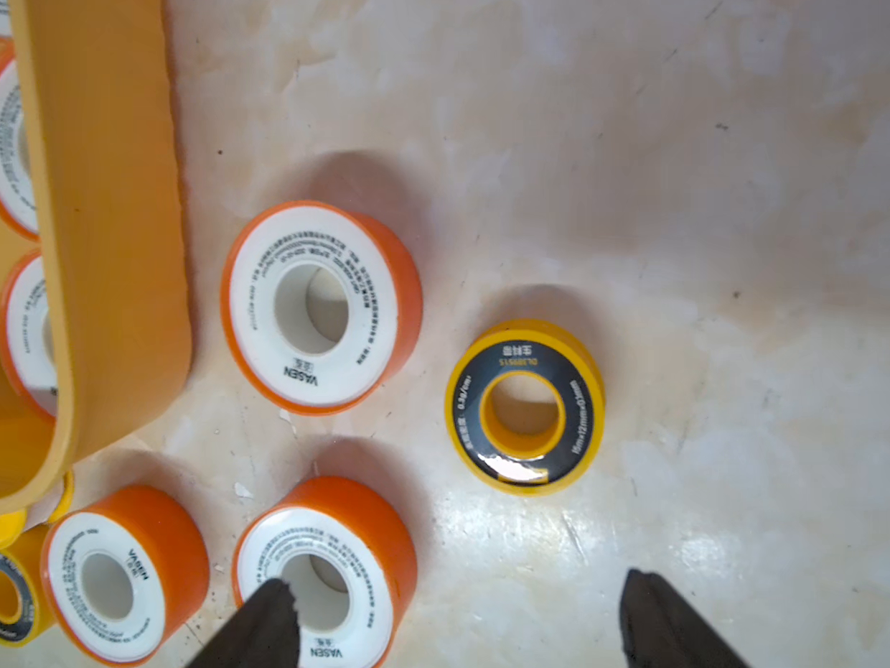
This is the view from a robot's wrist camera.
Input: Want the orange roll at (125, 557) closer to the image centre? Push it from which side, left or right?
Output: left
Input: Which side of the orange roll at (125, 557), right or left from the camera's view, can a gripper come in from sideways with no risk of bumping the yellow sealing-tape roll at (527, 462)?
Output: left
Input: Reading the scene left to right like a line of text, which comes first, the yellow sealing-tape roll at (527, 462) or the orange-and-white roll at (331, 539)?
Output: the orange-and-white roll
